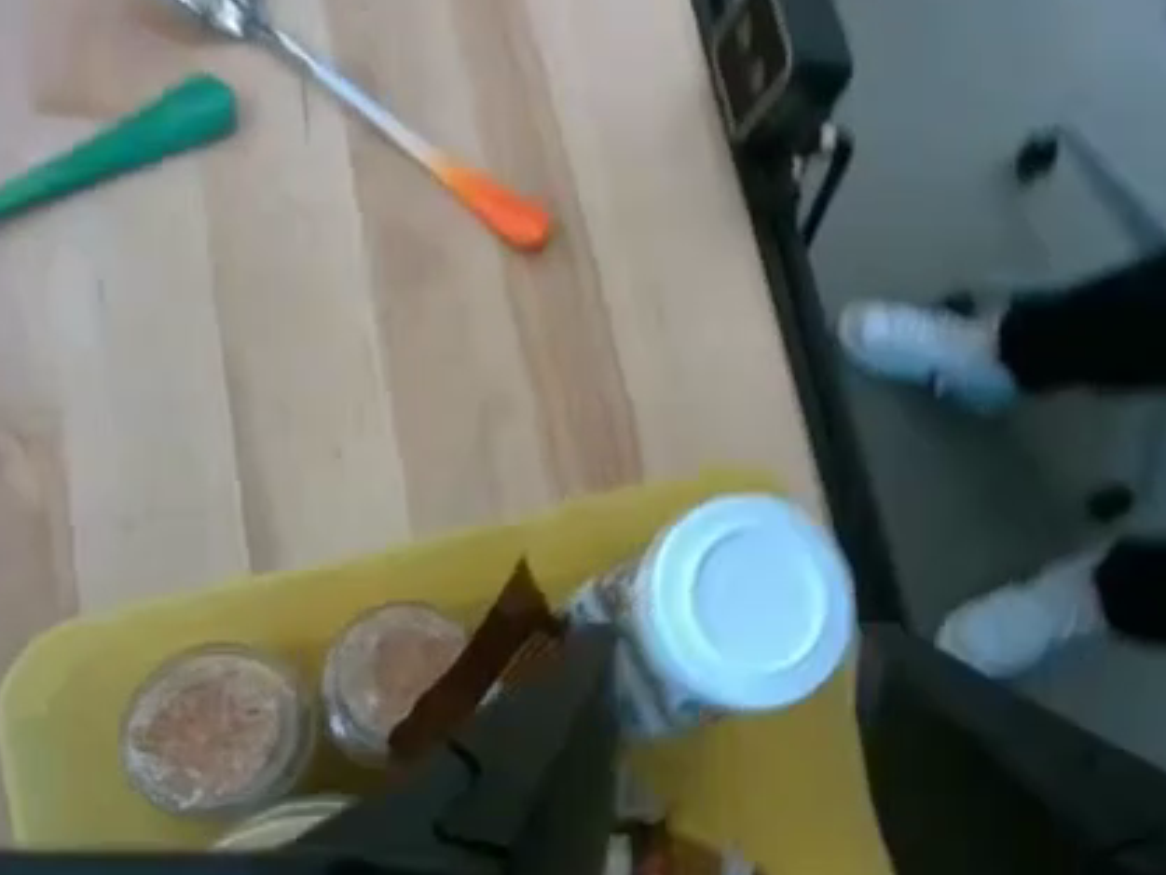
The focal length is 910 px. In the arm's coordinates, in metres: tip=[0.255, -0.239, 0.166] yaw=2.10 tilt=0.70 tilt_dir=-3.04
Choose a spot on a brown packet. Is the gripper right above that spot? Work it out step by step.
Brown packet: at (493, 638)
Spot straight below the gripper: (504, 718)
Error right in the picture ≈ -0.012 m
Error up in the picture ≈ 0.016 m
Picture right, in the arm's axes = (cos(yaw), sin(yaw)) = (cos(2.10), sin(2.10)) = (-0.505, 0.863)
Picture up, in the arm's axes = (-sin(yaw), cos(yaw)) = (-0.863, -0.505)
Move = error right × picture right + error up × picture up = -0.012 × (-0.505, 0.863) + 0.016 × (-0.863, -0.505) = (-0.008, -0.018) m
Target = tip + move = (0.255, -0.239) + (-0.008, -0.018) = (0.247, -0.257) m
Distance to move = √((-0.008)² + (-0.018)²) = 0.01970 m
Lined up (within 0.02 m)? 0.01970 < 0.02, so yes
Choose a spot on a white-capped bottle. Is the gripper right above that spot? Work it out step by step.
White-capped bottle: at (722, 616)
Spot straight below the gripper: (504, 718)
Error right in the picture ≈ 0.026 m
Error up in the picture ≈ 0.016 m
Picture right, in the arm's axes = (cos(yaw), sin(yaw)) = (cos(2.10), sin(2.10)) = (-0.505, 0.863)
Picture up, in the arm's axes = (-sin(yaw), cos(yaw)) = (-0.863, -0.505)
Move = error right × picture right + error up × picture up = 0.026 × (-0.505, 0.863) + 0.016 × (-0.863, -0.505) = (-0.027, 0.014) m
Target = tip + move = (0.255, -0.239) + (-0.027, 0.014) = (0.228, -0.225) m
Distance to move = √((-0.027)² + 0.014²) = 0.030 m
Lined up (within 0.02 m)? 0.030 ≥ 0.02, so no
